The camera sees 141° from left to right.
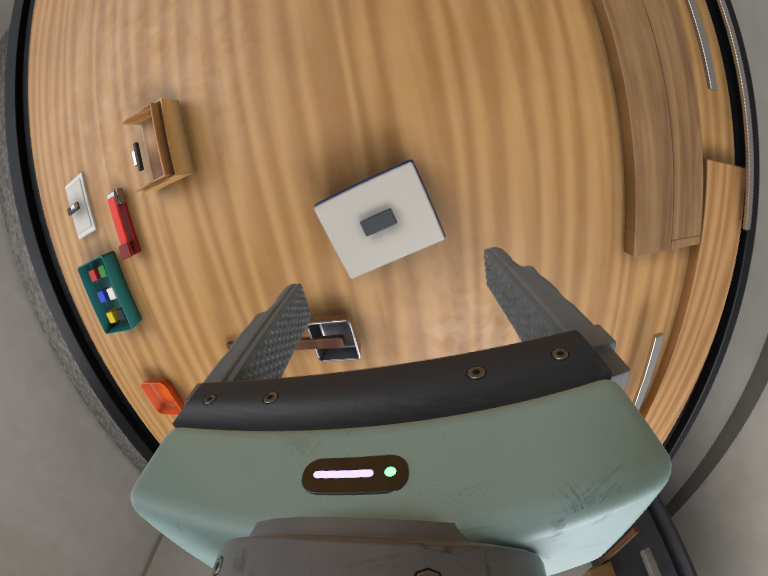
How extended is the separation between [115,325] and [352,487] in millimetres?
860

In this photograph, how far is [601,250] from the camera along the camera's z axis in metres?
0.474

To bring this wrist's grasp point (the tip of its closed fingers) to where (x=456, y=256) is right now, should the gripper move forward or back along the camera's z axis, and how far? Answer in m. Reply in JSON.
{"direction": "forward", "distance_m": 0.307}

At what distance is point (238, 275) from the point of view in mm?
520

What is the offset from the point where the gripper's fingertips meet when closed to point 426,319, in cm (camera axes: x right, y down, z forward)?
(6.8, 5.7, 35.5)

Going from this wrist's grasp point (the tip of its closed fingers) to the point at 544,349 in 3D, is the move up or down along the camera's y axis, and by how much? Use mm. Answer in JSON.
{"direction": "down", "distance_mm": 17}

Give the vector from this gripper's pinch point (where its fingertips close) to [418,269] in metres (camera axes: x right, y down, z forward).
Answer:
(0.050, -0.028, 0.319)

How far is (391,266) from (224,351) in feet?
1.300

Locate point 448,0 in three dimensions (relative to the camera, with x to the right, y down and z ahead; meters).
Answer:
(0.098, -0.438, 0.326)

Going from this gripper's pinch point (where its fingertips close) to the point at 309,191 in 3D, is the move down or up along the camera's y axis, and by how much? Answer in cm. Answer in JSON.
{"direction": "up", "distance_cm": 14.7}

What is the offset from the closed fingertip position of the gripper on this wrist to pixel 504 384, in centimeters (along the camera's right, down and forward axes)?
(2.0, 2.3, -12.5)

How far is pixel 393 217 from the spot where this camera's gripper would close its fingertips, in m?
0.227

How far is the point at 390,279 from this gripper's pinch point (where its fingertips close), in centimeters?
32.8

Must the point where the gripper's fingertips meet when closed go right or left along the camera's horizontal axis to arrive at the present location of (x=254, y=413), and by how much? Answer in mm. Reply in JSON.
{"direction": "left", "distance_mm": 37}

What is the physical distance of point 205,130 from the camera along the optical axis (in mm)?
417

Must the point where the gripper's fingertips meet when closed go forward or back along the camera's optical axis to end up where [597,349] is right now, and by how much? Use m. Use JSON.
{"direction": "back", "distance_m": 0.111}

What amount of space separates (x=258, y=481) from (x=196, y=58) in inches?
23.95

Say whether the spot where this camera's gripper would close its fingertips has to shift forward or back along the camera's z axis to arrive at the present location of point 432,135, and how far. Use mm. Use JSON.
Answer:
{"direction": "forward", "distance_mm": 234}

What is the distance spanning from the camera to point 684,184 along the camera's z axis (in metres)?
0.374

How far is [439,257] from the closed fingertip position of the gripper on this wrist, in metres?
0.323
